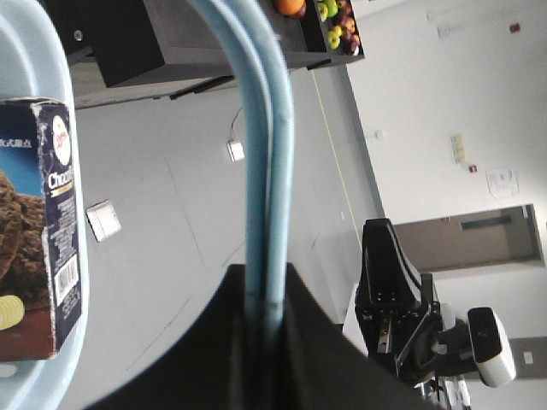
Q: Could you tell me how far apart the cookies @ (38, 231) and the handle @ (266, 171) really are, in cm?
A: 15.3 centimetres
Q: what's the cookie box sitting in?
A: It's inside the light blue container at the left edge.
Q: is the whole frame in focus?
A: No, the dark shape and the light blue strip close to the camera are blurry, while the background is fairly sharp.
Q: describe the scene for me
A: A tilted indoor view looks over a grey floor, with a light blue container holding a cookie box at the left edge and a blurry light blue strip in front of the camera. A dark display with fruit is at the top, and a black and white robot arm is at the right. White walls and a brown door-like panel are in the background.
